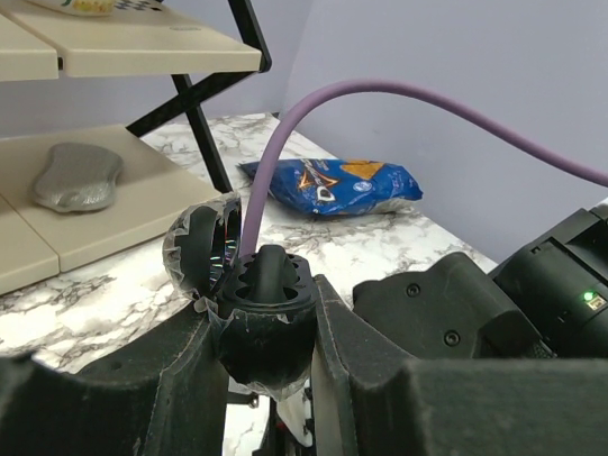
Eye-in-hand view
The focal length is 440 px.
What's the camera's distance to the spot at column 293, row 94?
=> 102.2 centimetres
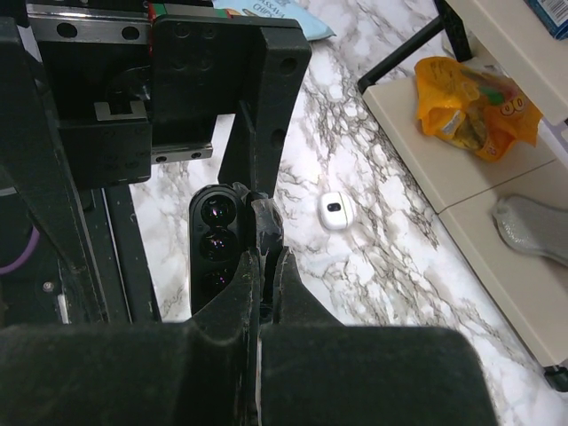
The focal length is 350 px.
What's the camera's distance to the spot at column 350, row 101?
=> 58.1 centimetres
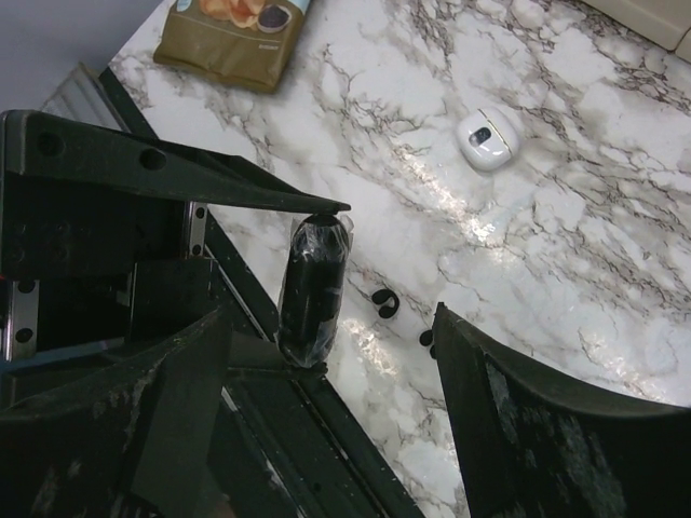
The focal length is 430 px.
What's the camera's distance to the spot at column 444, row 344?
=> 13.2 centimetres
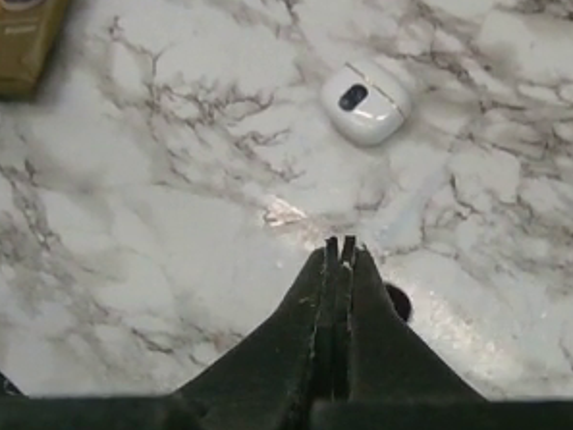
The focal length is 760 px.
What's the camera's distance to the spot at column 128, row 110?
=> 51.7 centimetres
